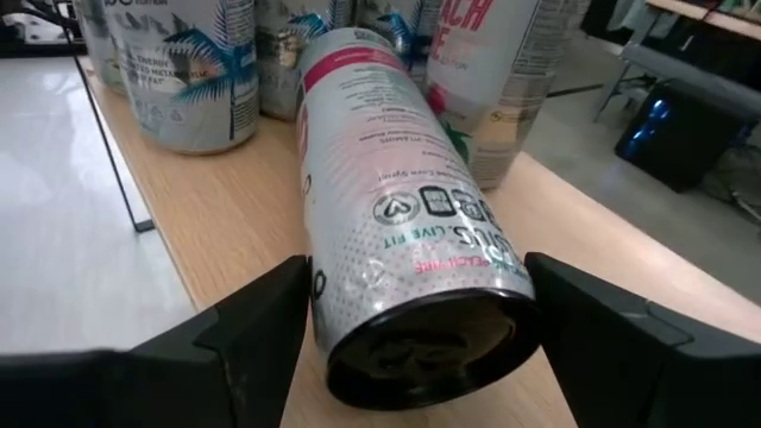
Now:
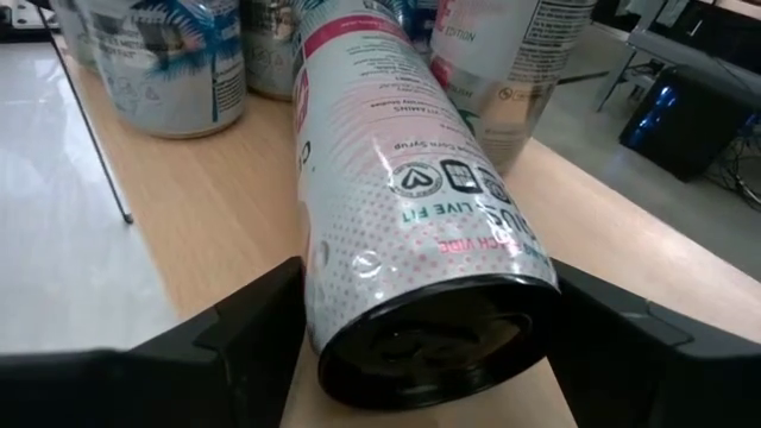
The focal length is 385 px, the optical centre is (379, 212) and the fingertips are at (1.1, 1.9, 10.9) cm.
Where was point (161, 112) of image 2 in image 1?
[183, 132]
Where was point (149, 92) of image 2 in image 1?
[174, 114]
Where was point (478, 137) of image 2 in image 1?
[470, 155]
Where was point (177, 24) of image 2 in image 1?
[203, 54]
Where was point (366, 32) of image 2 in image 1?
[358, 65]
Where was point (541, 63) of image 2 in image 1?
[528, 89]
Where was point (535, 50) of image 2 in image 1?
[522, 78]
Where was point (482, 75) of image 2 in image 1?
[474, 100]
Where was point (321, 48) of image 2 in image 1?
[318, 82]
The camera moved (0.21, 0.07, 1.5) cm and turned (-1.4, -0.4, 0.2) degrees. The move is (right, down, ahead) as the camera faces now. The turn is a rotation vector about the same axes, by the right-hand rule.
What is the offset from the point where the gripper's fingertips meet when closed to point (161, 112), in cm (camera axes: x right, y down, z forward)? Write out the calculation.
Same point in image 1: (183, 132)
Lens distortion: small
Without the rotation = (183, 132) rotated by (1.4, 0.4, -0.2) degrees = (185, 123)
Disparity in x = 185 − 161 = 24 px
Pixels from centre = 185 − 379 = -194 px
Depth = (focal length × move right − pixels from centre × move ahead) / disparity = (385 × 0.21 − (-194) × 1.5) / 24 = (80.85 − (-291)) / 24 = 371.85 / 24 = 15.5 cm
Right of the camera = (x − centre x) × depth / focal length = (161 − 379) × 15.5 / 385 = -8.8 cm
Down from the camera = (y − centre y) × depth / focal length = (112 − 212) × 15.5 / 385 = -4.0 cm
Offset = (right, down, depth) − fingertips = (-8.8, -4.0, 15.5) − (1.1, 1.9, 10.9) = (-9.9, -5.9, 4.6) cm
Between the fingers? no
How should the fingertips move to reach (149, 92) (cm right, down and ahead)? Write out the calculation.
Same point in image 1: (174, 114)
Lens distortion: small
Without the rotation = (174, 114) rotated by (1.4, 0.4, -0.2) degrees = (176, 105)
Disparity in x = 176 − 149 = 27 px
Pixels from centre = 176 − 379 = -203 px
Depth = (focal length × move right − pixels from centre × move ahead) / disparity = (385 × 0.21 − (-203) × 1.5) / 27 = (80.85 − (-304.5)) / 27 = 385.35 / 27 = 14.3 cm
Right of the camera ≈ -8.7 cm
Down from the camera ≈ -4.5 cm
Offset = (right, down, depth) − fingertips = (-8.7, -4.5, 14.3) − (1.1, 1.9, 10.9) = (-9.8, -6.4, 3.4) cm
Between the fingers? no
